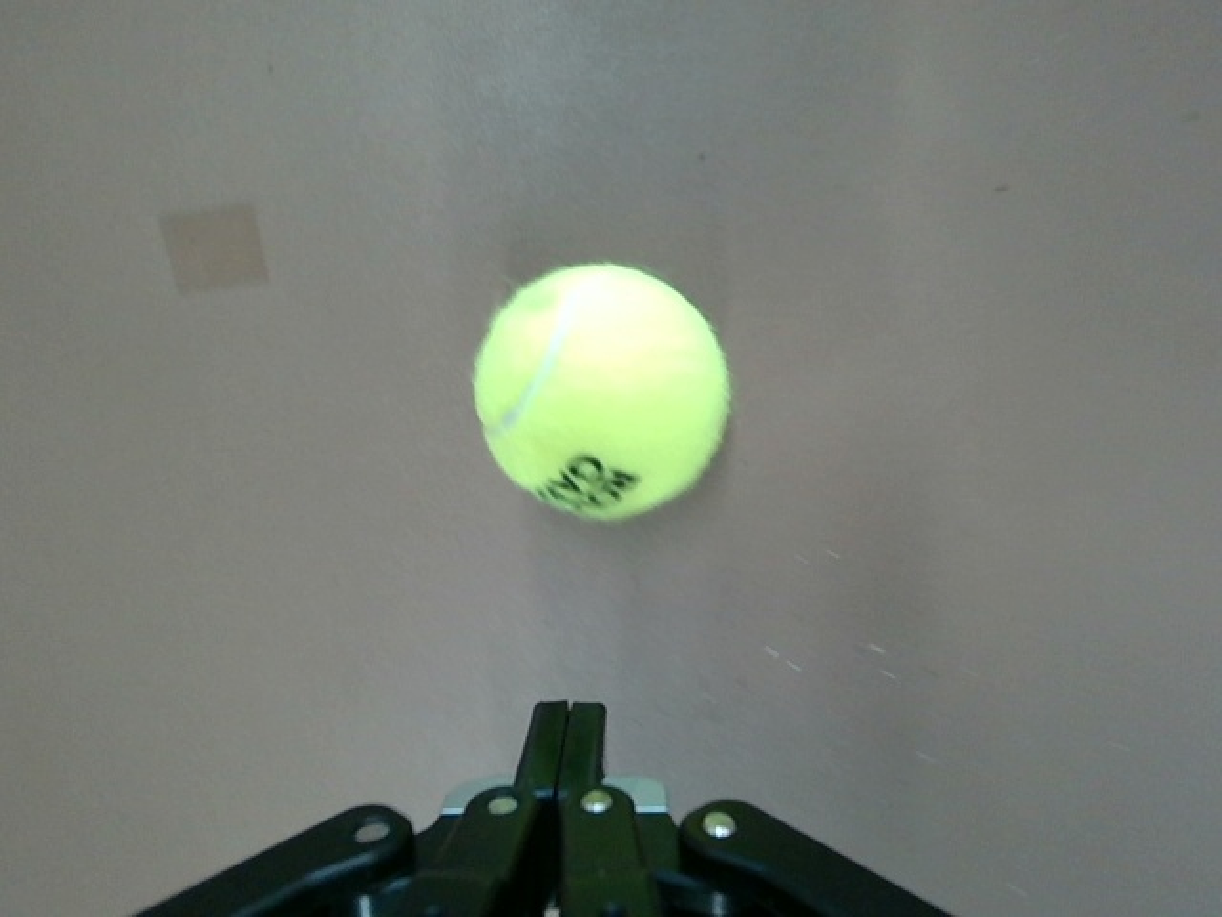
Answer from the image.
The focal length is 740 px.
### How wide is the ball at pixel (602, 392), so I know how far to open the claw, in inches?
approx. 2.6 in

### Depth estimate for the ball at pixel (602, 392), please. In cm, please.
approx. 17.3 cm

